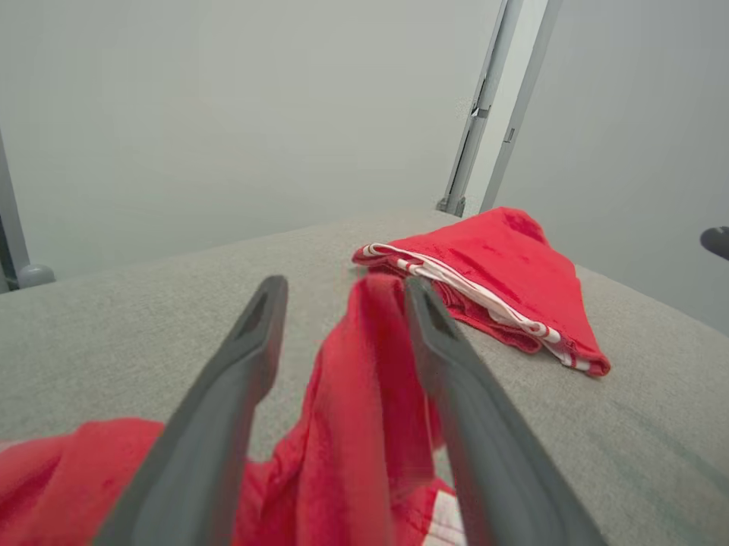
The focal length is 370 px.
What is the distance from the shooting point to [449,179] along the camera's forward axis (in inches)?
42.94

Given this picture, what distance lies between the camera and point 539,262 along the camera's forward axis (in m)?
0.365

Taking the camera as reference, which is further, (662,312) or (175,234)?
(175,234)

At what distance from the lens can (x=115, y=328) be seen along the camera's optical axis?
22.3cm

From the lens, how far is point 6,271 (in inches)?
18.07

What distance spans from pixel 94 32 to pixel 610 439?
0.631 m

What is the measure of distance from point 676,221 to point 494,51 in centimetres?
57.6

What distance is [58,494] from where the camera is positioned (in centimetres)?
8.3

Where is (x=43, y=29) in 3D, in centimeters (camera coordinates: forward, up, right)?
(37.2, 26.8, -35.2)

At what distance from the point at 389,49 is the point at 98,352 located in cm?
73.5

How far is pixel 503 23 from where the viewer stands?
890mm

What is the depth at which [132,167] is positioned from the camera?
506 millimetres

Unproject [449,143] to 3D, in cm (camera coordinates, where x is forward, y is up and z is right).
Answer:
(100.5, 35.3, 23.2)

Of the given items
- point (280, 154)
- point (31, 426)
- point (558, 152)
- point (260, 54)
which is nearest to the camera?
point (31, 426)

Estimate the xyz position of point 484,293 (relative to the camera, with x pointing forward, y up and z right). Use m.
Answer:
(0.282, -0.016, 0.090)

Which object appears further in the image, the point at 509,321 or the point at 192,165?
the point at 192,165

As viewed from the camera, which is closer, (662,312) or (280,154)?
(662,312)

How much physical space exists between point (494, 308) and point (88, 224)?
54.1 centimetres

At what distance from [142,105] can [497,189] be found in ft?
2.798

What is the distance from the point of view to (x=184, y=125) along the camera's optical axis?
526 mm

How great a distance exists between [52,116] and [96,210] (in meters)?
0.131

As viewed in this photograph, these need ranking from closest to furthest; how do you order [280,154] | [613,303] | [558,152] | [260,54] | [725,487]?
[725,487] → [613,303] → [260,54] → [280,154] → [558,152]

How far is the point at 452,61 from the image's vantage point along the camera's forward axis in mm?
853
